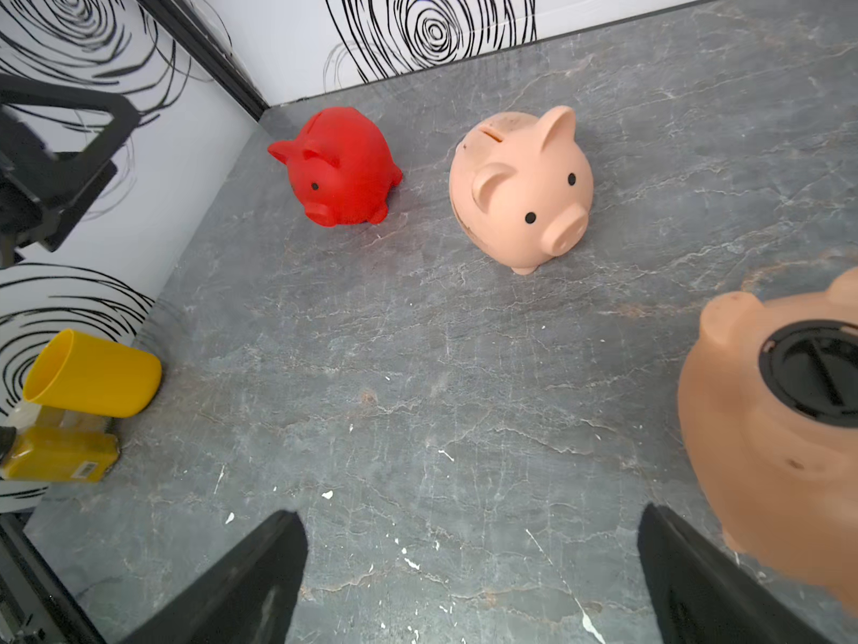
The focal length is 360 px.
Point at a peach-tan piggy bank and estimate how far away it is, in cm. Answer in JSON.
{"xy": [519, 173], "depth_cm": 23.7}
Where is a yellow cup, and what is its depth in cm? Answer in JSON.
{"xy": [90, 374], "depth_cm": 41.0}
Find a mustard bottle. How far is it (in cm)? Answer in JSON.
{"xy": [50, 454], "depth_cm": 39.5}
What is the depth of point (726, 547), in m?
0.20
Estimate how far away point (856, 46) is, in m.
0.28
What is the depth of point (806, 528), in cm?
12.5
